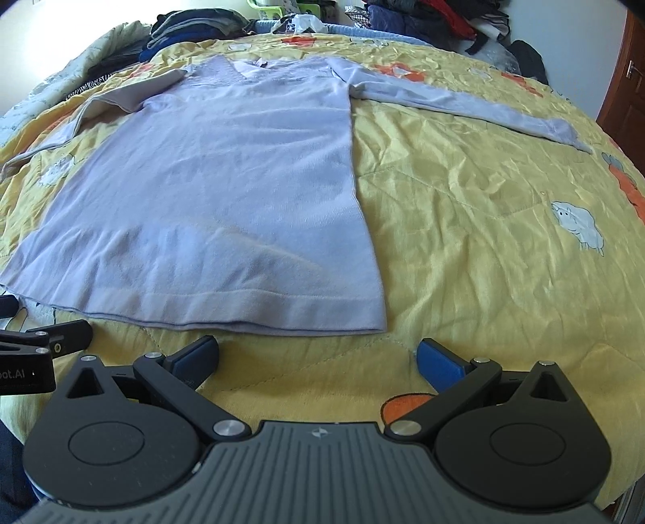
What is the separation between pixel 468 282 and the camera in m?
0.18

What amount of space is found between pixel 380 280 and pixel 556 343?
0.444 feet

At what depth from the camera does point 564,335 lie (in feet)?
0.52

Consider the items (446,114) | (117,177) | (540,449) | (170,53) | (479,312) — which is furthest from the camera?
(170,53)

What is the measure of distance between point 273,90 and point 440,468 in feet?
1.37

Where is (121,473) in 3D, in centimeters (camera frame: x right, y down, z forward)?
(-3.6, 3.7, 3.6)

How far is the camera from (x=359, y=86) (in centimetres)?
33.2

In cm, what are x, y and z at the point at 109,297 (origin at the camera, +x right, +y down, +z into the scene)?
(-13.6, 1.7, 16.0)

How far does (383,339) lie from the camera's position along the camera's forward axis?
6.25 inches

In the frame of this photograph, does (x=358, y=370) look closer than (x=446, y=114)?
Yes

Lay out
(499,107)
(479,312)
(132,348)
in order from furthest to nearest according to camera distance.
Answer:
1. (499,107)
2. (479,312)
3. (132,348)

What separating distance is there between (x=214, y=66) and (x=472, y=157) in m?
0.45

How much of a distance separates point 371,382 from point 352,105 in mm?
309

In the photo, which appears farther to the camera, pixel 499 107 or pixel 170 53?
pixel 170 53

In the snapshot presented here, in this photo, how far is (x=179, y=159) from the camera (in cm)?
24.7

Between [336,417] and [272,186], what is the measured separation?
16.9 cm

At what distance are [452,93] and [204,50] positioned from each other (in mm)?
553

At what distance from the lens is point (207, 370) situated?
0.12 m

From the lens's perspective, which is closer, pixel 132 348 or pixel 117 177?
pixel 132 348

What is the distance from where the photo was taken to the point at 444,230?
0.20 m

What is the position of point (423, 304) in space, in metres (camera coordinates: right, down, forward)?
(0.062, 0.020, 0.171)

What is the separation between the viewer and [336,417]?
13.4 cm

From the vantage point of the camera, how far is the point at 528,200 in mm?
233
